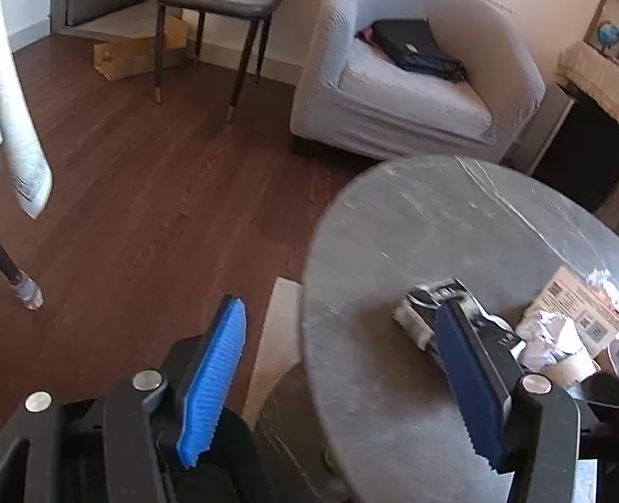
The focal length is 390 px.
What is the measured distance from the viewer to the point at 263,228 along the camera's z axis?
40.05 inches

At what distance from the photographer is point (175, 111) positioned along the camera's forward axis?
51.25 inches

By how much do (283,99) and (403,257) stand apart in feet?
4.63

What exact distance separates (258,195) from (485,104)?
76.0 cm

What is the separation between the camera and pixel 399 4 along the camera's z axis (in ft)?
3.99

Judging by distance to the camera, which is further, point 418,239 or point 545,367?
point 418,239

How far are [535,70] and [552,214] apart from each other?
2.726 ft

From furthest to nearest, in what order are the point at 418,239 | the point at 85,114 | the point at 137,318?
the point at 85,114 > the point at 137,318 > the point at 418,239

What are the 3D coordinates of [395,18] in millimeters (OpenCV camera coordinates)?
(313, -855, 1242)

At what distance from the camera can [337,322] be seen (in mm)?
239

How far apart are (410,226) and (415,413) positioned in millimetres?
164

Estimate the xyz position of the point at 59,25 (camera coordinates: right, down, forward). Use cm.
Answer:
(-145.4, -119.8, 160.1)

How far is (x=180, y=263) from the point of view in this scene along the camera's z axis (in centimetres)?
87.4

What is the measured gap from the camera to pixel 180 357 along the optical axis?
0.305 feet

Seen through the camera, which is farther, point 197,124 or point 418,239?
point 197,124

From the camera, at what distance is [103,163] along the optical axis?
102.6 centimetres

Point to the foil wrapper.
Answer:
(429, 302)

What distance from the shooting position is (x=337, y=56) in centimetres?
95.0
